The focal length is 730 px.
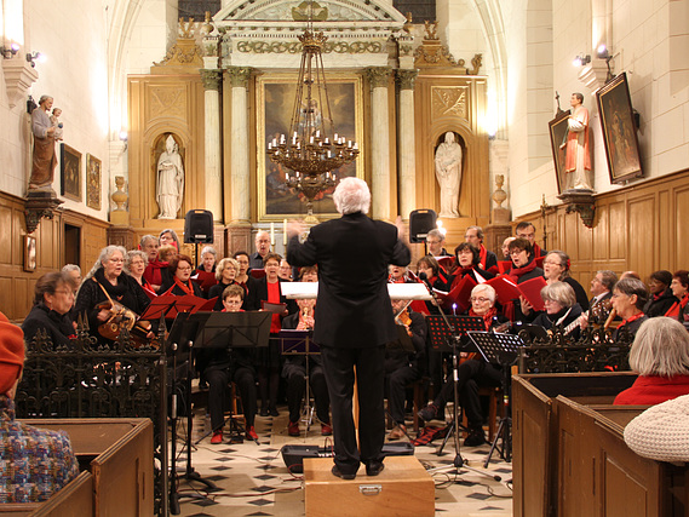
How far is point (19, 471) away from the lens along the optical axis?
1.86 meters

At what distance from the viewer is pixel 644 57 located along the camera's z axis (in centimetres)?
875

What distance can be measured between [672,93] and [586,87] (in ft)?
8.93

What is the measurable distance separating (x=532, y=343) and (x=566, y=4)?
8.94 m

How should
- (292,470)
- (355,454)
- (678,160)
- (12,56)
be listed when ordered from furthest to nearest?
(12,56) > (678,160) > (292,470) > (355,454)

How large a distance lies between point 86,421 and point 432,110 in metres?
13.2

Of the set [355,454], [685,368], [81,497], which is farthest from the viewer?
[355,454]

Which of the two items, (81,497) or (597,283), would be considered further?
(597,283)

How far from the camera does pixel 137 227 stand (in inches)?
589

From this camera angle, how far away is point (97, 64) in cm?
1407

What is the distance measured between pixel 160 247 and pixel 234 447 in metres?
2.60

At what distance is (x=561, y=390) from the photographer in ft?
11.3

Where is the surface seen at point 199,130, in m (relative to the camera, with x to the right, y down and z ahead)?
(-3.01, -2.66, 15.10)

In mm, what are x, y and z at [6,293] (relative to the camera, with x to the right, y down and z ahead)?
(-4429, 460, 9543)

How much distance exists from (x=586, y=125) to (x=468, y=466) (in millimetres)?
6576

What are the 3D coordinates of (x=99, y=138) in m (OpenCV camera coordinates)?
(-4.80, -2.35, 14.28)

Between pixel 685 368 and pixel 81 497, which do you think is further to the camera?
pixel 685 368

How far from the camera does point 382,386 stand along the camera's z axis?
3891 millimetres

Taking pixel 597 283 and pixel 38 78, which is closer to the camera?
pixel 597 283

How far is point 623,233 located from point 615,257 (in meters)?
0.41

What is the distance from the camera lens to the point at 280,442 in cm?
609

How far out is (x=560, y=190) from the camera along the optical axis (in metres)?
11.2

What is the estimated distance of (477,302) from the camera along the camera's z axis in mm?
6130
